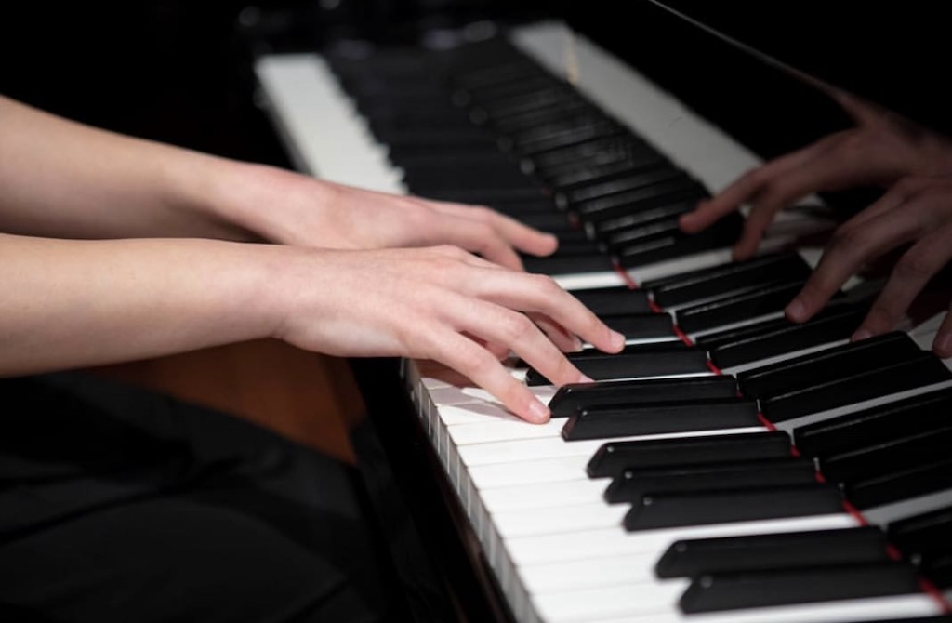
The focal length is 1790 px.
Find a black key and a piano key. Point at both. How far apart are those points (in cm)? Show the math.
Black key: at (773, 550), depth ≈ 71.0 cm
Piano key: at (798, 586), depth ≈ 69.3 cm
Gap in the image plane ≈ 1.3 cm
Depth gap = 71.0 − 69.3 = 1.7 cm
Distance = √(gap in the image plane² + depth gap²) = √(1.3² + 1.7²) = 2.1 cm
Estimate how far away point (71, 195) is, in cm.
97.7
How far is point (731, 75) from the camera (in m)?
1.021
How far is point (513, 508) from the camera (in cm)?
74.5
